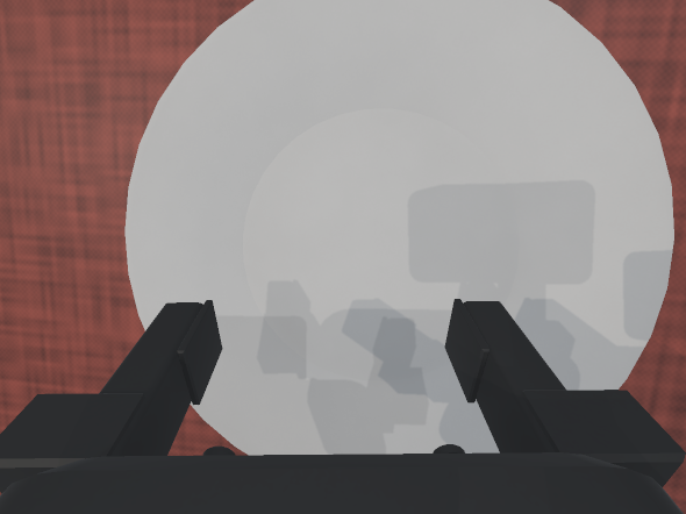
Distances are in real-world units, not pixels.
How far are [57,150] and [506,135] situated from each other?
22.6 cm

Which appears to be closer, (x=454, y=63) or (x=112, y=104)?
(x=454, y=63)

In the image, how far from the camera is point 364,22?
0.14 meters

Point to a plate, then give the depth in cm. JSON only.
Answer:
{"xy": [397, 206], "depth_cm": 15.9}

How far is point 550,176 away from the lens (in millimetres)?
146

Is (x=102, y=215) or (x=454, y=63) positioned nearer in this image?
(x=454, y=63)

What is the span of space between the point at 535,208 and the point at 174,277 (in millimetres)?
172

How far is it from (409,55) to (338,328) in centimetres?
12.9

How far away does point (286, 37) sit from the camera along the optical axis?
141 mm

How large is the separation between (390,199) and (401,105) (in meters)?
0.04

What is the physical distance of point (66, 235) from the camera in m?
0.18

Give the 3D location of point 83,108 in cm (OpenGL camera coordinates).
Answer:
(-13.5, 7.7, -17.1)

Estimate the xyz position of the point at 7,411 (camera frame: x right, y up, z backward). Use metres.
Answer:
(-0.206, -0.095, -0.202)

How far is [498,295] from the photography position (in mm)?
161

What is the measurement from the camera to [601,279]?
145 millimetres

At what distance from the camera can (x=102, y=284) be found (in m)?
0.18

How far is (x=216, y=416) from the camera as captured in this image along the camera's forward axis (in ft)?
0.54

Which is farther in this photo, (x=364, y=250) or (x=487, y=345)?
(x=364, y=250)
